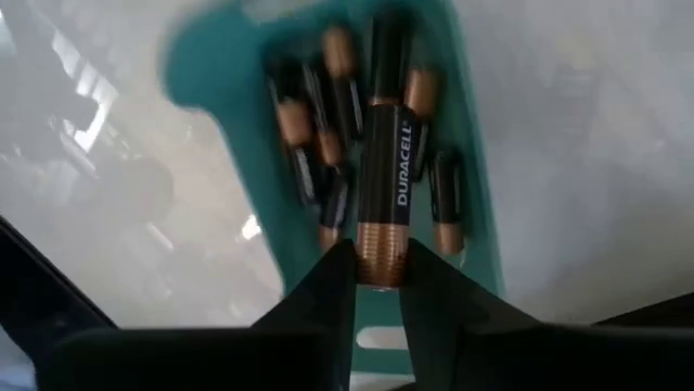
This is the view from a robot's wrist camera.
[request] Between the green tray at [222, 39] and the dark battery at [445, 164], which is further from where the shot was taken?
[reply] the dark battery
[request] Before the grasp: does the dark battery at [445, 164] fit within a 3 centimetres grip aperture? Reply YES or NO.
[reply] YES
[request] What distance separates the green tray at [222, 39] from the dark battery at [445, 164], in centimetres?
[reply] 10.4 centimetres
